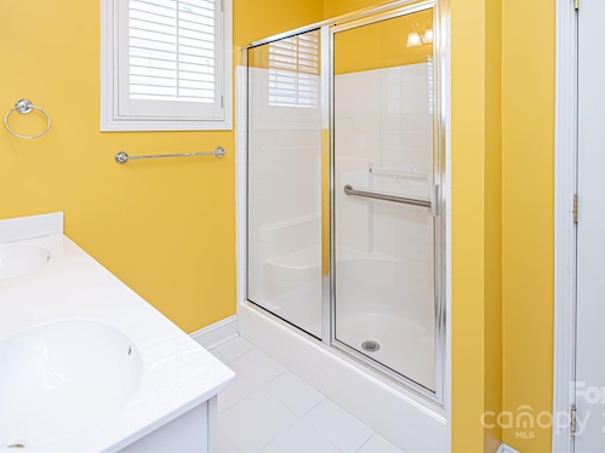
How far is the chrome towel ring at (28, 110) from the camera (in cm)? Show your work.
Edge pixels: (3, 119), (52, 119)
Physical size ≈ 20.7 cm
Size in the image = 52 − 3 = 49 px
Focal length ≈ 390 px
Depth = focal length × physical size / size in the image = 390 × 20.7 / 49 = 164.8 cm
